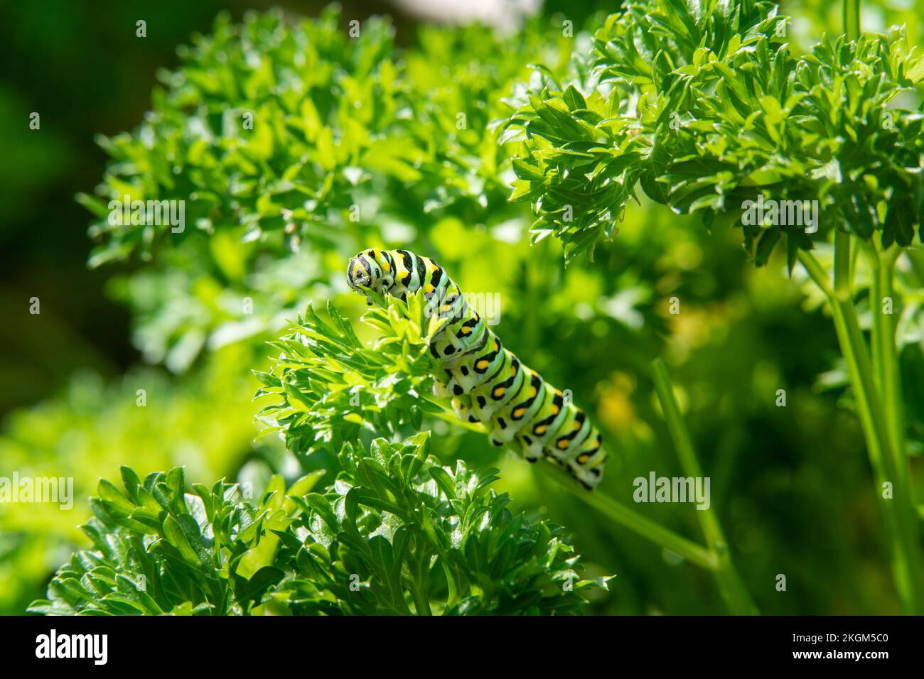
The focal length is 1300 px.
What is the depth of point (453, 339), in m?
0.147
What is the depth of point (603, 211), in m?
0.148
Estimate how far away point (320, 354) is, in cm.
14.7
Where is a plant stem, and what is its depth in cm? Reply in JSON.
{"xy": [703, 515], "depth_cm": 16.6}
